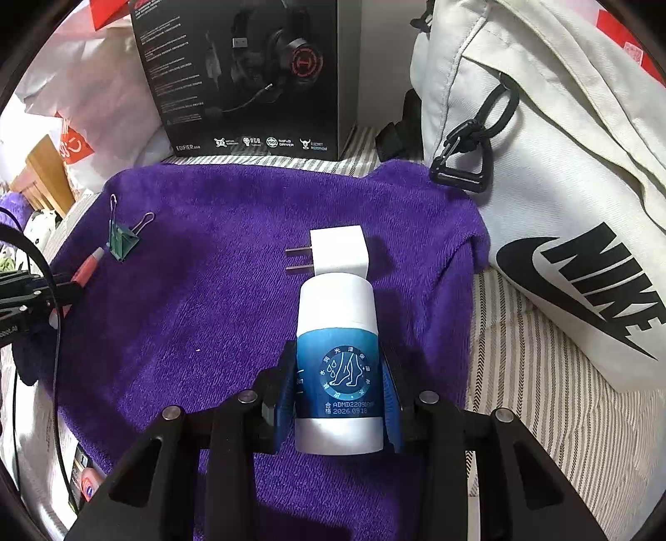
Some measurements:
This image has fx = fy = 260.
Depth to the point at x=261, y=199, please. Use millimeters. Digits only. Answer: 166
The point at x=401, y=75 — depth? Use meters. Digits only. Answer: 0.197
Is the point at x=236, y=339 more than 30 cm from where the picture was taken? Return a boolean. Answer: false
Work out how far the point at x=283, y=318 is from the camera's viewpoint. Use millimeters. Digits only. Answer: 137
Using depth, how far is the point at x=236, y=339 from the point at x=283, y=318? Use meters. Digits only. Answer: 0.030
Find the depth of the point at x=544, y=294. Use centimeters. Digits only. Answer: 11.9
